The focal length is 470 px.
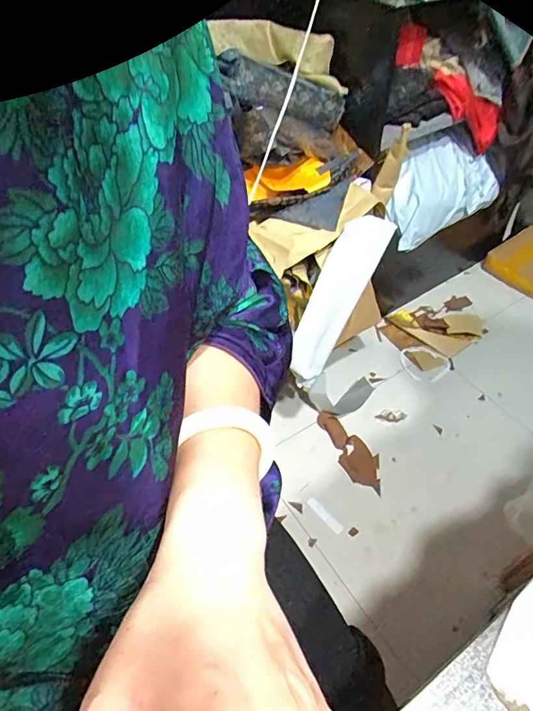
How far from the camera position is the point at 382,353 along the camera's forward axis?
1.316 m

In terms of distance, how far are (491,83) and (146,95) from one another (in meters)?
1.036

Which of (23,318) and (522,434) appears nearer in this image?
(23,318)

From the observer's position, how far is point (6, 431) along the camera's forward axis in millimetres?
192

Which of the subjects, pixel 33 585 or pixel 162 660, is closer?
pixel 162 660

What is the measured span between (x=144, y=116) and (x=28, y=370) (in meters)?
0.121

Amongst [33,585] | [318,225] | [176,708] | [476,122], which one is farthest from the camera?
[476,122]

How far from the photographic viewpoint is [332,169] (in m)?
0.942

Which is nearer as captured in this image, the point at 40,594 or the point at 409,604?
the point at 40,594

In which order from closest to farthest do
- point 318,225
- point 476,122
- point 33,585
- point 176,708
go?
point 176,708
point 33,585
point 318,225
point 476,122

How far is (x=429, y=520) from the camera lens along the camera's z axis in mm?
1012

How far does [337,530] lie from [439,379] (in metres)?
0.473

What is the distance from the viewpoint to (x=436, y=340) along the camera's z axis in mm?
1258

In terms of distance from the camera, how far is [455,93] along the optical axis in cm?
93.1

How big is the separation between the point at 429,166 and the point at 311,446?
70.0cm

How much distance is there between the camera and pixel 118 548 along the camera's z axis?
0.818 ft

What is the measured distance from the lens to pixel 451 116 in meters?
0.959

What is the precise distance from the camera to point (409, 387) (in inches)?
48.67

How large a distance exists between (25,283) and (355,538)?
979mm

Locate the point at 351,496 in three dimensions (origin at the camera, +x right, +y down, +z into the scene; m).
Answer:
(0.194, 0.319, 1.070)

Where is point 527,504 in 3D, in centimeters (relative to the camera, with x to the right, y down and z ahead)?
(44.4, 25.4, 80.2)

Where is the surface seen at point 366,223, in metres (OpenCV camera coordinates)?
(0.185, -0.243, 0.871)
